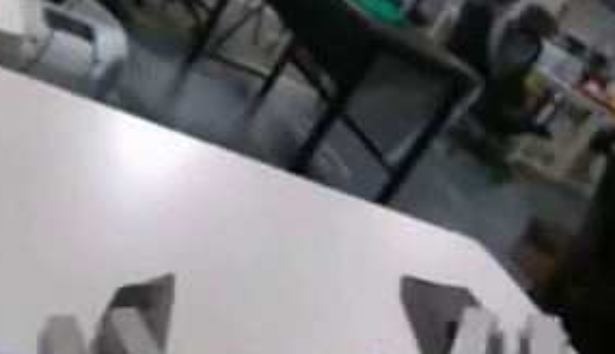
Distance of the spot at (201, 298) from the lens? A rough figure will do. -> 0.5 metres from the camera.
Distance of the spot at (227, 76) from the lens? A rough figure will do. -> 3.6 metres from the camera.
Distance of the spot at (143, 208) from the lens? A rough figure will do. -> 0.5 metres from the camera.
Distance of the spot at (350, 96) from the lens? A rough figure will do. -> 2.5 metres from the camera.
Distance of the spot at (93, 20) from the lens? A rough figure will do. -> 2.4 metres from the camera.
